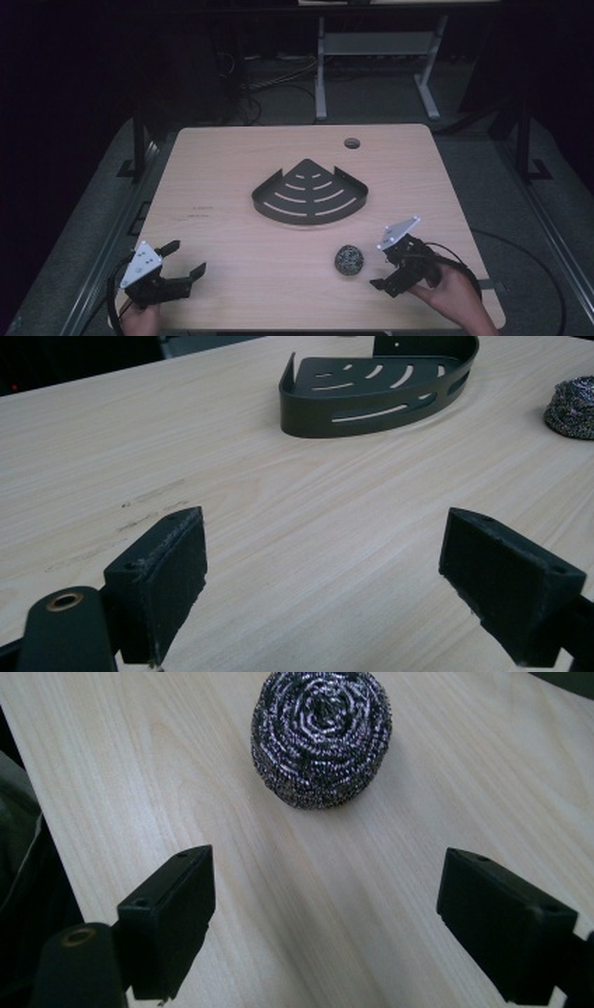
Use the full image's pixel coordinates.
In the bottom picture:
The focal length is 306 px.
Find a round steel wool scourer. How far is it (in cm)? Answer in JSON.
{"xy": [321, 735], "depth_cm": 11.6}
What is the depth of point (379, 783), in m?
0.152
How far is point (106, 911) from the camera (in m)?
0.142
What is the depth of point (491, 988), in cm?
13.4
